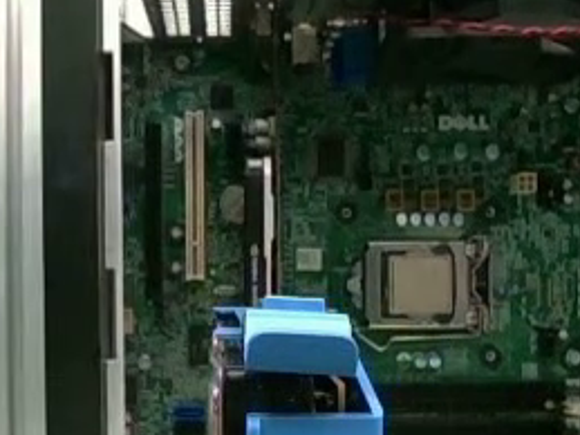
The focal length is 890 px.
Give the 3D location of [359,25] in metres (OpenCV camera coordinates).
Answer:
(0.033, -0.091, 0.433)

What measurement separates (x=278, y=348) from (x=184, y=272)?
0.326m

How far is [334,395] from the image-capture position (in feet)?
0.438

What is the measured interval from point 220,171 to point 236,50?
2.47 inches

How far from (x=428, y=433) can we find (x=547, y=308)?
0.296 ft

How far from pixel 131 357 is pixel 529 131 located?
0.237 meters

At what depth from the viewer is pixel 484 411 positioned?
458 mm

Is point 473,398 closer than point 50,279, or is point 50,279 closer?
point 50,279

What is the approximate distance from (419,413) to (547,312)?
0.085 metres

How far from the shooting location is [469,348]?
46.3cm

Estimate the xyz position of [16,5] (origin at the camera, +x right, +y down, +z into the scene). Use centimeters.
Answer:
(-14.7, -11.4, 47.5)

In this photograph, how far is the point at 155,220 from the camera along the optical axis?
1.483 ft

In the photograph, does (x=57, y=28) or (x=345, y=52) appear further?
(x=345, y=52)

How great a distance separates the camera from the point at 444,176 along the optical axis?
467mm

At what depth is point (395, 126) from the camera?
0.467 m

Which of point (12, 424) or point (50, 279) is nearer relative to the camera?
point (50, 279)

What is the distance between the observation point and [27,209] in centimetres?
46.4

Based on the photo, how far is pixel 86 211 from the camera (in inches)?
11.81

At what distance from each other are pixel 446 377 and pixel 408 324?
1.41 inches

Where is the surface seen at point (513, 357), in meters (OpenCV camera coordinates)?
(0.116, 0.073, 0.465)

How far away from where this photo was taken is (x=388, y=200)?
45.9 centimetres
